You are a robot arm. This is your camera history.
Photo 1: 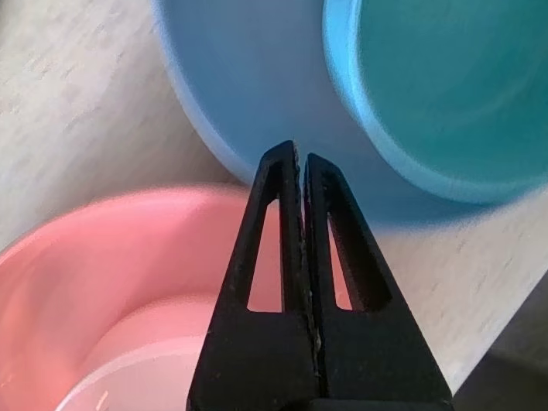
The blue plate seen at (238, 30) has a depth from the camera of 19 centimeters.
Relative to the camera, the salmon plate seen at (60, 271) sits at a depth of 21 centimeters.
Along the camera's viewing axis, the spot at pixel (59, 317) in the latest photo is 22 centimeters out.
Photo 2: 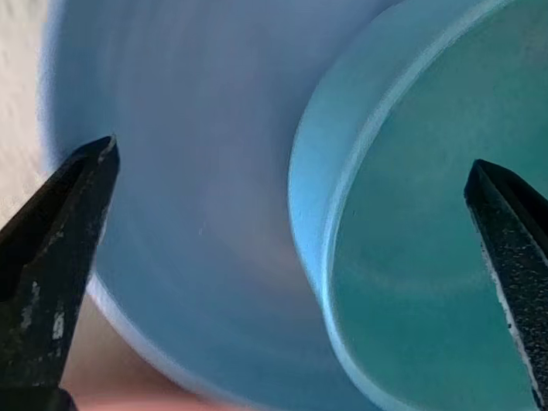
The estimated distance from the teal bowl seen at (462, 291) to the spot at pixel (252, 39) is 11 centimeters.
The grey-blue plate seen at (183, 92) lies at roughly 15 centimeters from the camera.
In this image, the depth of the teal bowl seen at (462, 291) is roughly 18 centimeters.
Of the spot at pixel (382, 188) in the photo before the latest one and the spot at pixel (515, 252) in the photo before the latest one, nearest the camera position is the spot at pixel (382, 188) in the photo before the latest one.
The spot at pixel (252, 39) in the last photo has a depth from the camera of 16 centimeters.
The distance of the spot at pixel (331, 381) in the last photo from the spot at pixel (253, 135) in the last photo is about 9 centimeters.
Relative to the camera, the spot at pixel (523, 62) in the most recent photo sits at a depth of 17 centimeters.
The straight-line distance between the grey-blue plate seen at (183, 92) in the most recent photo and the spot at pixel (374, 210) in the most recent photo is 7 centimeters.
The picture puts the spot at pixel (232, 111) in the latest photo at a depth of 16 centimeters.
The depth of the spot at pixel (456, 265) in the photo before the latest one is 26 centimeters.
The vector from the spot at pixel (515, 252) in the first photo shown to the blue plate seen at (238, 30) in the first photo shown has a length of 18 centimeters.
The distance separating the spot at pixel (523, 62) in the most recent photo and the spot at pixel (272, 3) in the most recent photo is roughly 8 centimeters.
